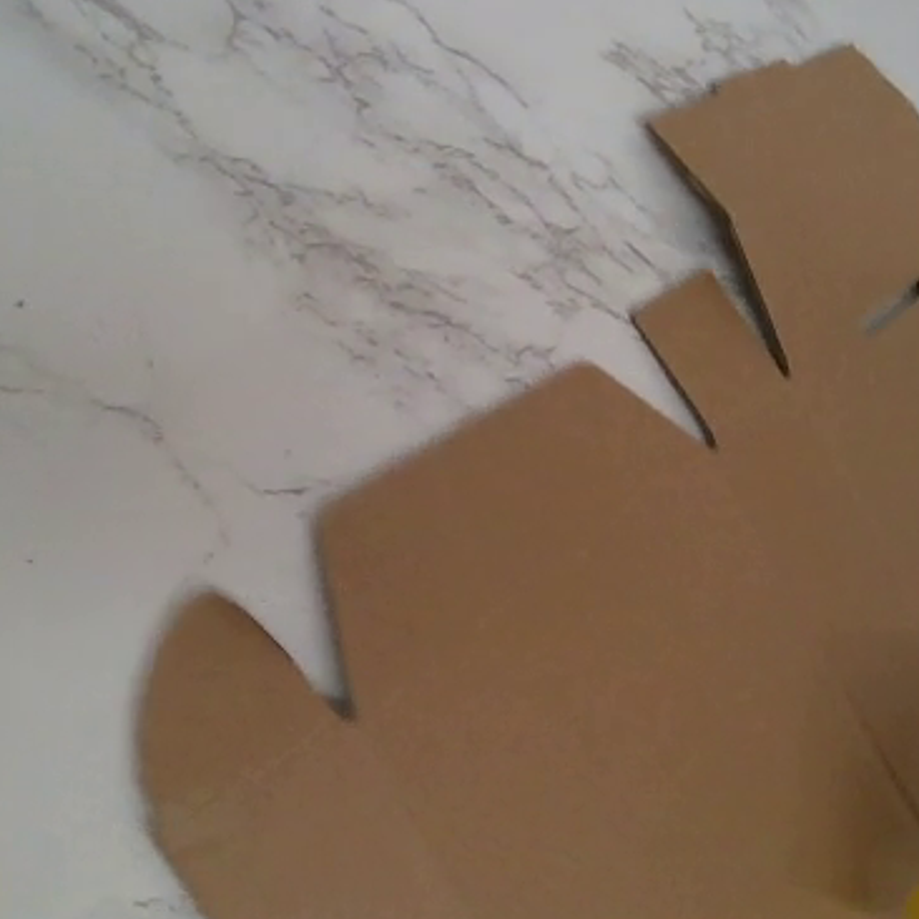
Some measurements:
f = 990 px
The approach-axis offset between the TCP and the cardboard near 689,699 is 17.3 cm.
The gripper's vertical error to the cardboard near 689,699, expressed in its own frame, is 11.7 cm down.
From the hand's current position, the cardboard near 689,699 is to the right.
